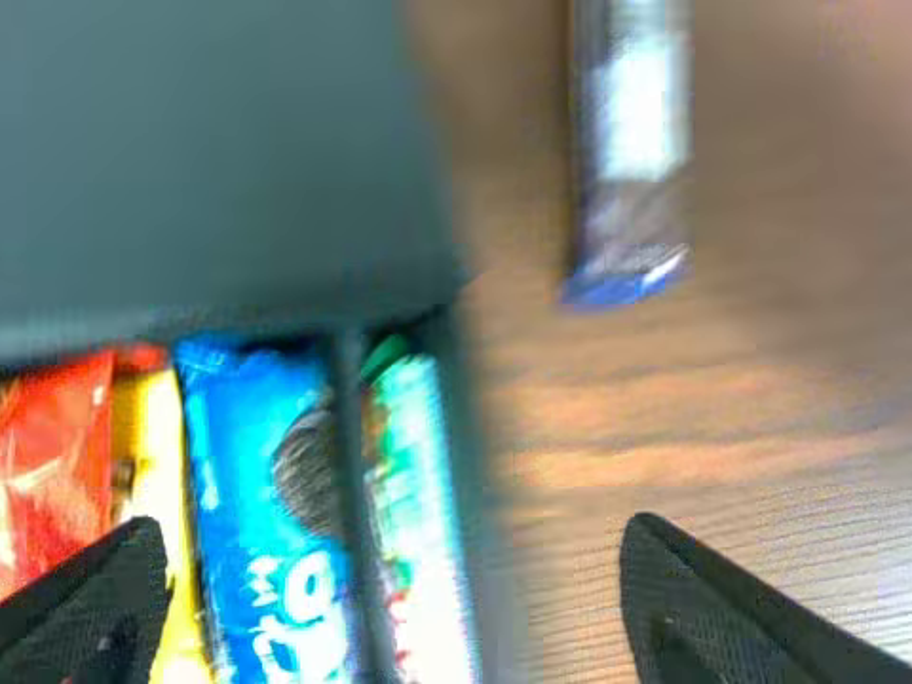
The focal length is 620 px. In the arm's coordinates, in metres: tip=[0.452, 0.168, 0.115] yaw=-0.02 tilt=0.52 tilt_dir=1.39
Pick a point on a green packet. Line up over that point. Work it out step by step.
Green packet: pixel (411, 483)
Where the gripper would land: (358, 484)
Offset right in the image ≈ 0.017 m
Offset up in the image ≈ -0.001 m
Image right, in the arm's axes = (cos(yaw), sin(yaw)) = (cos(-0.02), sin(-0.02)) = (1.000, -0.020)
Image up, in the arm's axes = (-sin(yaw), cos(yaw)) = (0.020, 1.000)
Move = offset right × image right + offset up × image up = 0.017 × (1.000, -0.020) + (-0.001) × (0.020, 1.000) = (0.017, -0.001) m
Goal = tip + move = (0.452, 0.168) + (0.017, -0.001) = (0.469, 0.167) m
Distance to move = √(0.017² + (-0.001)²) = 0.017 m
Lined up before the move (within 0.02 m)? 0.017 < 0.02, so yes
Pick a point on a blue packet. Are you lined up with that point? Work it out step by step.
Blue packet: pixel (274, 523)
Where the gripper would land: (358, 484)
Offset right in the image ≈ -0.023 m
Offset up in the image ≈ -0.009 m
Image right, in the arm's axes = (cos(yaw), sin(yaw)) = (cos(-0.02), sin(-0.02)) = (1.000, -0.020)
Image up, in the arm's axes = (-sin(yaw), cos(yaw)) = (0.020, 1.000)
Move = offset right × image right + offset up × image up = -0.023 × (1.000, -0.020) + (-0.009) × (0.020, 1.000) = (-0.023, -0.009) m
Goal = tip + move = (0.452, 0.168) + (-0.023, -0.009) = (0.429, 0.159) m
Distance to move = √((-0.023)² + (-0.009)²) = 0.025 m
Lined up (within 0.02 m)? 0.025 ≥ 0.02, so no
